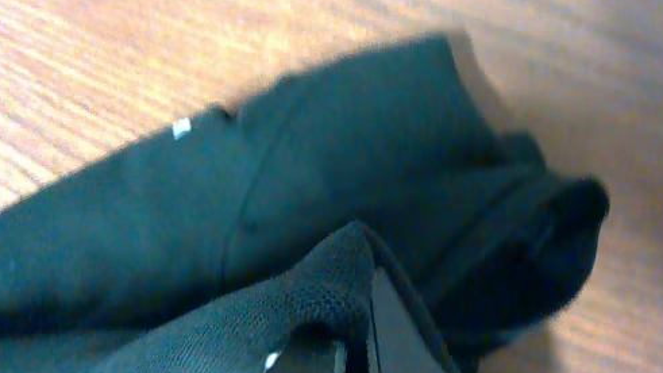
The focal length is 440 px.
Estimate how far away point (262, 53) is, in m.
0.244
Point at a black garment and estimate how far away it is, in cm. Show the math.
Pixel: (197, 212)
Opposite edges: (45, 188), (605, 198)
Size in pixels = √((605 - 45)² + (198 - 188)²) = 560 px
Actual size ≈ 27.8 cm
Depth = focal length · actual size / size in pixels = 440 · 27.8 / 560 = 21.8 cm
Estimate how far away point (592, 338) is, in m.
0.196
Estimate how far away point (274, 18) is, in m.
0.247
